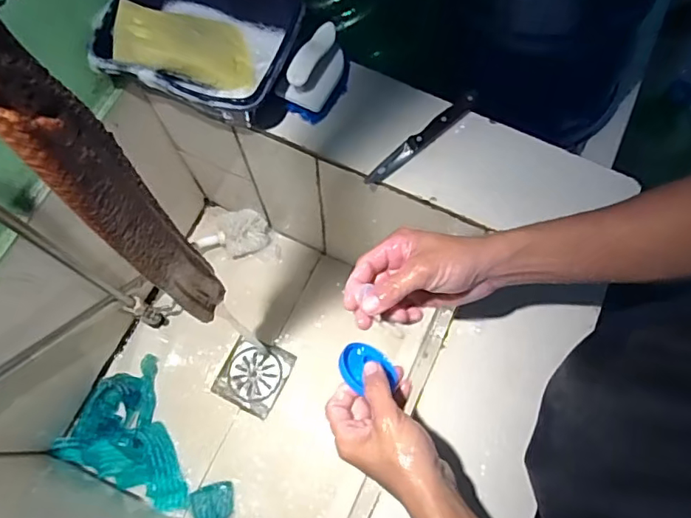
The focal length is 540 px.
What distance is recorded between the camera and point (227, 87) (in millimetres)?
613

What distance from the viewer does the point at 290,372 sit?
36.04 inches

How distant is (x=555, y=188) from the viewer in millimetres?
614

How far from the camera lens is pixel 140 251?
0.40 m

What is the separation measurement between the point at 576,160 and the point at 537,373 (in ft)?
0.84

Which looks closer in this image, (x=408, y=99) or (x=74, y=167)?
(x=74, y=167)

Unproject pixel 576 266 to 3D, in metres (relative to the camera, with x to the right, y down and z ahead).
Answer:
(0.192, 0.006, 0.438)

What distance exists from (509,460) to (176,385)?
58.3 cm

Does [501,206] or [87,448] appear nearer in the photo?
[501,206]

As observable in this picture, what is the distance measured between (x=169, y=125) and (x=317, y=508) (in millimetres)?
622

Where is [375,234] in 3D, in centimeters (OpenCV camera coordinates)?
(5.0, -4.1, 89.1)

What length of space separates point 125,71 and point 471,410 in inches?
19.74

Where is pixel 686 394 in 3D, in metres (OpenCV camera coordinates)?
(0.182, 0.072, 0.280)

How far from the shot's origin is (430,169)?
61.7 cm

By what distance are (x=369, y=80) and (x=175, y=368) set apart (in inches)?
22.38

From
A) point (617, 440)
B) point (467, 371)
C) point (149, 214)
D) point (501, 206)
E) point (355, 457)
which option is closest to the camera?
point (617, 440)

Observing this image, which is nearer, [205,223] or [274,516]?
[274,516]

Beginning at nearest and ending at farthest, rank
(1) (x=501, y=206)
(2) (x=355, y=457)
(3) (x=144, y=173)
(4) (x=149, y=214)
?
(4) (x=149, y=214)
(2) (x=355, y=457)
(1) (x=501, y=206)
(3) (x=144, y=173)

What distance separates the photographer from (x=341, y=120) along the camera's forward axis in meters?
0.64

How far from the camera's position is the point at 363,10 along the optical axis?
68.7 centimetres

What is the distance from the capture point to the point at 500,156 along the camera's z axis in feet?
2.06

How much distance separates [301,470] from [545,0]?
742 millimetres

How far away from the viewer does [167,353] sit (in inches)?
36.11
